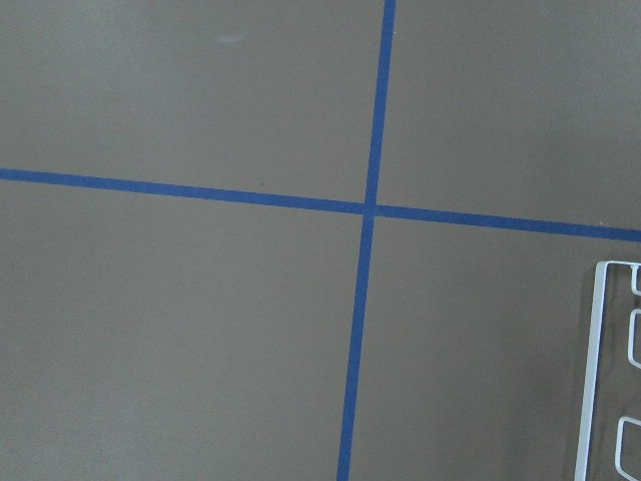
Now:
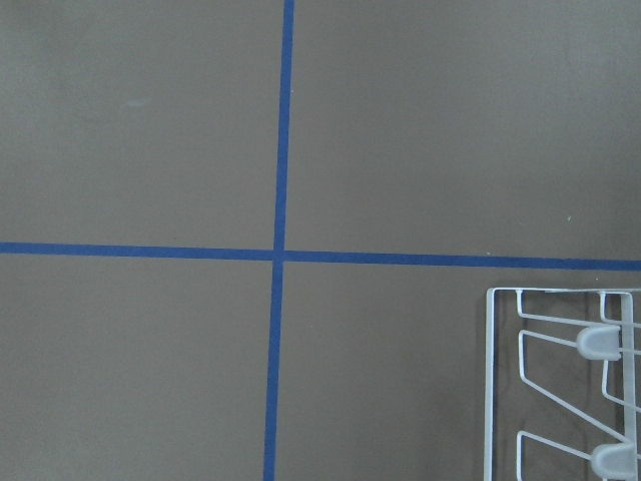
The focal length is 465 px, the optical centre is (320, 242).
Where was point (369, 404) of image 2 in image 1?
[457, 373]
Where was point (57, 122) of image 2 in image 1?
[147, 56]
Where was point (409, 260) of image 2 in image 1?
[512, 223]
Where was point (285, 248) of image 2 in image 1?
[377, 202]
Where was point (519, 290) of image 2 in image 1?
[635, 265]
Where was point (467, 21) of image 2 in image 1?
out of view
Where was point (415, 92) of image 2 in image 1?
[532, 39]
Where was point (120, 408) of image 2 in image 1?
[199, 354]
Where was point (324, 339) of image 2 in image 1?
[413, 301]
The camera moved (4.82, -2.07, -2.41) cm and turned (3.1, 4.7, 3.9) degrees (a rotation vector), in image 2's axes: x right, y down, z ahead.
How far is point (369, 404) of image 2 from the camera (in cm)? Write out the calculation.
Same point in image 1: (457, 373)
Lens distortion: small
Corrected for the turn = (457, 373) rotated by (-3.1, -4.7, -3.9) degrees = (428, 389)
Shift in x = 428 - 369 = 59 px
Pixels from centre = 428 - 320 = 108 px
Depth = (focal length * move right - pixels from centre * move ahead) / shift = (465 * 4.82 - 108 * (-2.41)) / 59 = (2241.3 - (-260.28)) / 59 = 2501.58 / 59 = 42.4 cm
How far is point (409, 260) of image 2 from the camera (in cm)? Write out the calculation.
Same point in image 1: (512, 223)
Lens distortion: small
Corrected for the turn = (512, 223) rotated by (-3.1, -4.7, -3.9) degrees = (468, 237)
Shift in x = 468 - 409 = 59 px
Pixels from centre = 468 - 320 = 148 px
Depth = (focal length * move right - pixels from centre * move ahead) / shift = (465 * 4.82 - 148 * (-2.41)) / 59 = (2241.3 - (-356.68)) / 59 = 2597.98 / 59 = 44.0 cm
